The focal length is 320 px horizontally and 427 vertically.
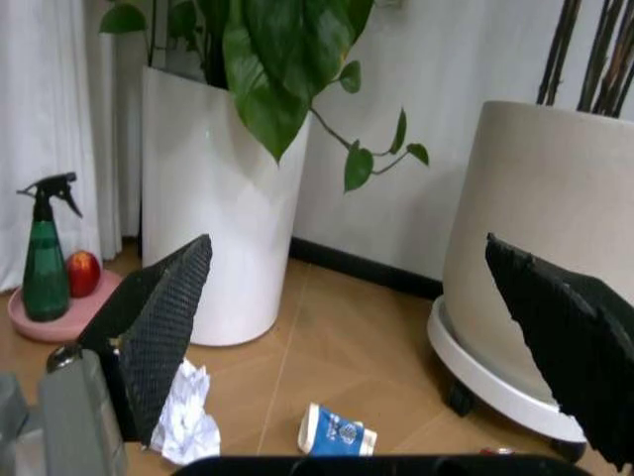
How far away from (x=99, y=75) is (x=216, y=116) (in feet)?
1.24

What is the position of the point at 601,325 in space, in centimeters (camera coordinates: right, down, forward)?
(6.9, 1.5, 7.5)

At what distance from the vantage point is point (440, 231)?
3.610 feet

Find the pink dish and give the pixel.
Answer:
[84, 313]

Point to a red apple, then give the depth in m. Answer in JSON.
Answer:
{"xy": [82, 273], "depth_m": 0.711}

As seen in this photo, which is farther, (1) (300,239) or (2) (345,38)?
(1) (300,239)

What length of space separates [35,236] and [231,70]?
0.48 m

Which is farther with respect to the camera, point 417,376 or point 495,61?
point 495,61

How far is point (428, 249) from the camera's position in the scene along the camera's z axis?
1118 millimetres

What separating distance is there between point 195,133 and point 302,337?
44.1 cm

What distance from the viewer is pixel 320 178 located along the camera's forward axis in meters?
1.10

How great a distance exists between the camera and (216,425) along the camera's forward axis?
520 millimetres

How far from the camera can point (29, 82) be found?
0.64m

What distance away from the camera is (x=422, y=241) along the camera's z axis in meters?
1.11

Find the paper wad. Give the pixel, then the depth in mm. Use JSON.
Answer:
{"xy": [189, 416], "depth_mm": 518}

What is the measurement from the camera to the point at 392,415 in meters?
0.67

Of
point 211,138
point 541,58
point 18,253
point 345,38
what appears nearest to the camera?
point 345,38

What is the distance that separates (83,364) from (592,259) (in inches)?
28.02

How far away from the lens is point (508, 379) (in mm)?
652

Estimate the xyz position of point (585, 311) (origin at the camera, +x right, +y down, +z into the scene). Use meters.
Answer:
(0.069, 0.013, 0.079)
